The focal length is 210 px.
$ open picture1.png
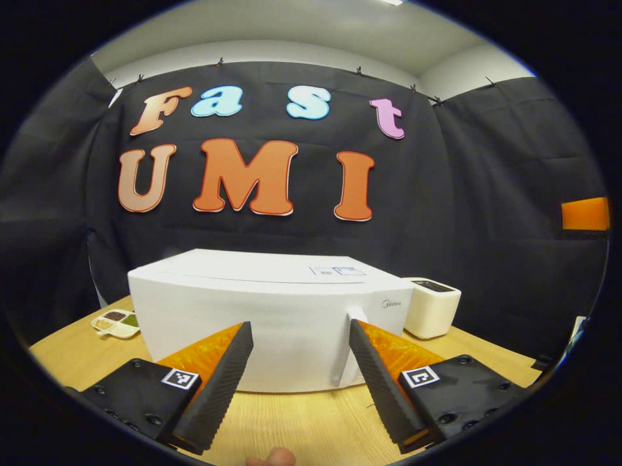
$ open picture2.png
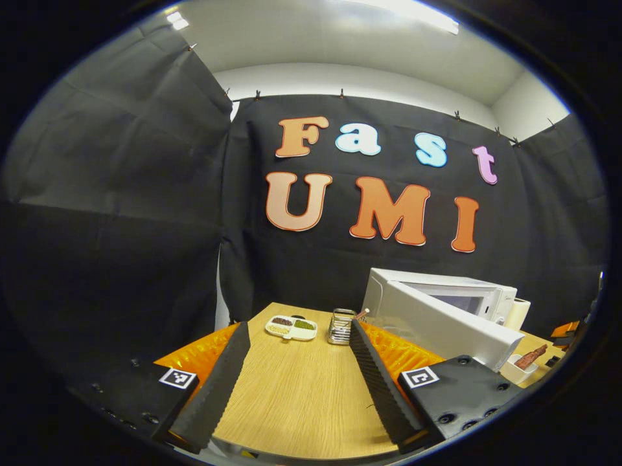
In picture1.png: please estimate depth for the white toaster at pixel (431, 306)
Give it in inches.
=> 17.7 in.
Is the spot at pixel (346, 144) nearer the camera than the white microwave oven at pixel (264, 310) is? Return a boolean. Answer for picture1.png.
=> False
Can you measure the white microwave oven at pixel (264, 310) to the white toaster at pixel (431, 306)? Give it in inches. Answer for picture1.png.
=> 17.9 in.
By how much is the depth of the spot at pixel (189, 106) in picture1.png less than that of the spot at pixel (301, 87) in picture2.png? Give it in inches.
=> 17.9 in.
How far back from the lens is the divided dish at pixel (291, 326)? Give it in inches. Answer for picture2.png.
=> 23.1 in.
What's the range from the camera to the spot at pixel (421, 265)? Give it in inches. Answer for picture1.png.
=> 33.0 in.
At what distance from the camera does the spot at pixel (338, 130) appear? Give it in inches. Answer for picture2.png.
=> 38.8 in.
